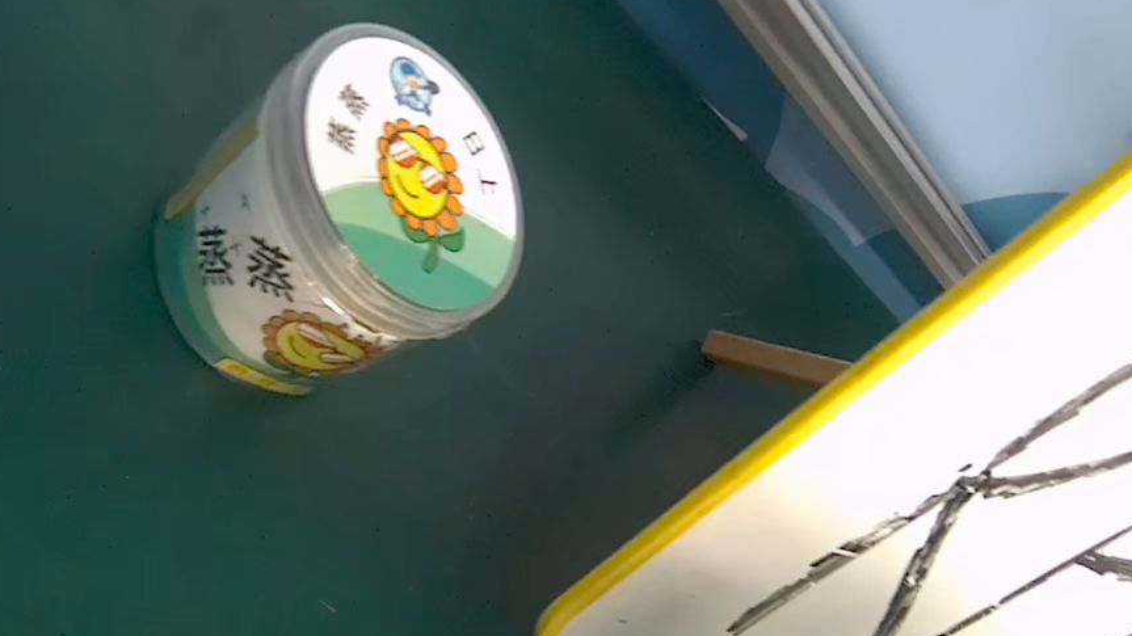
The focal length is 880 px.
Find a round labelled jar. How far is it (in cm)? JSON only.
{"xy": [343, 226], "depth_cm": 22.4}
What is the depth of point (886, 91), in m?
0.56
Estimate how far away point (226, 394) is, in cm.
28.5
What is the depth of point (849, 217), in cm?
64.4
